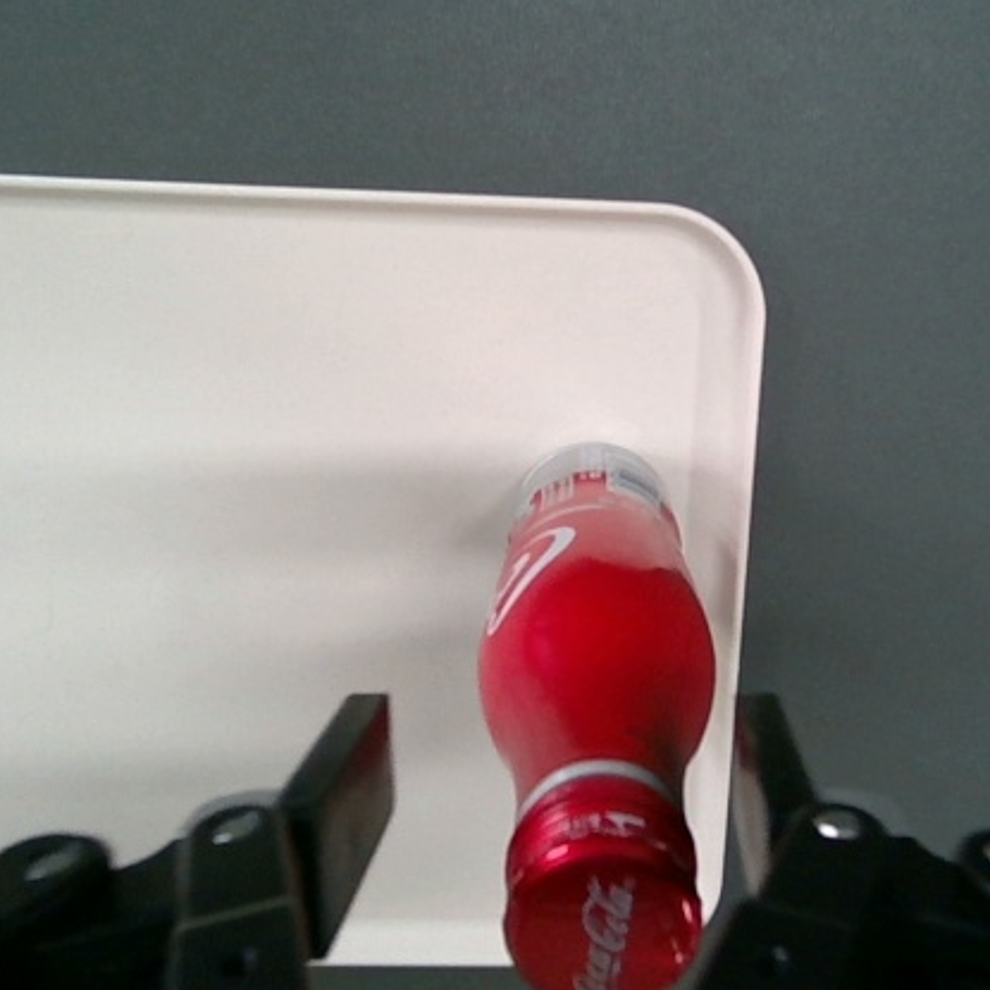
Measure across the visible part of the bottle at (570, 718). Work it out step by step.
Real size: about 4.2 cm
Endpoints: (485, 718), (707, 718)
Size in the image = 707 - 485 = 222 px
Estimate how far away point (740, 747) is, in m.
0.137
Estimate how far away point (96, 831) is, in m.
0.315
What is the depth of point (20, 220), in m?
0.275
